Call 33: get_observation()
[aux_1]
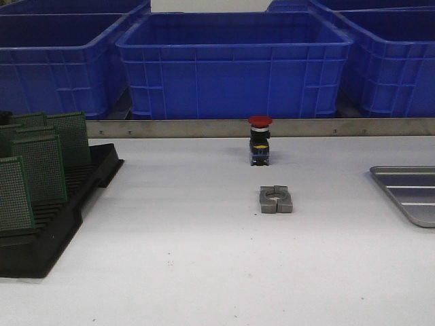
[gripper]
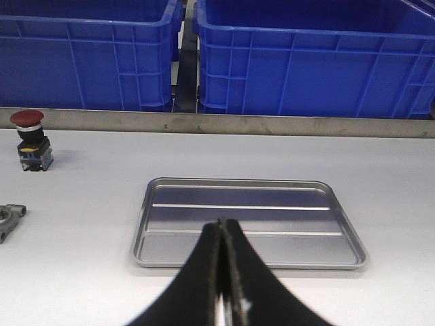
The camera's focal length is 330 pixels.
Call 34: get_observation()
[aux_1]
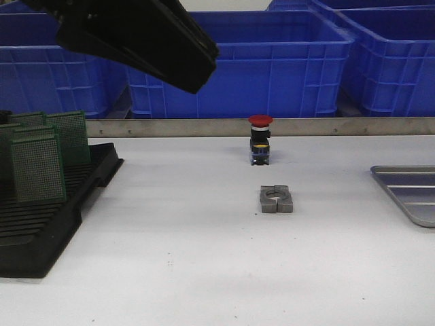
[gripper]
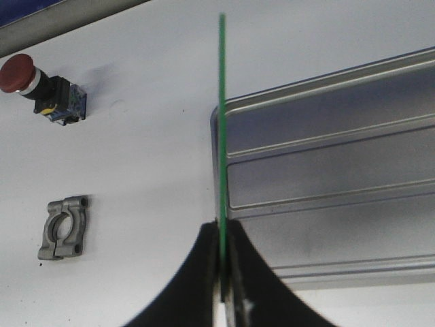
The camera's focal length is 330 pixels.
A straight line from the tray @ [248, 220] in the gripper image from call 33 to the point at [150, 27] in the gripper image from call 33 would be 31cm long.
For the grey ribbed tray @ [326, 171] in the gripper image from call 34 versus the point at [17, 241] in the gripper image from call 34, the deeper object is the point at [17, 241] in the gripper image from call 34.
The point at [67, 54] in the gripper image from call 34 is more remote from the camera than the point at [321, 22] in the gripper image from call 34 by 11cm.
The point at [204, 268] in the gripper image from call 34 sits 8cm from the camera.
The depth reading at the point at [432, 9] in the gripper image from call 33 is 64cm.
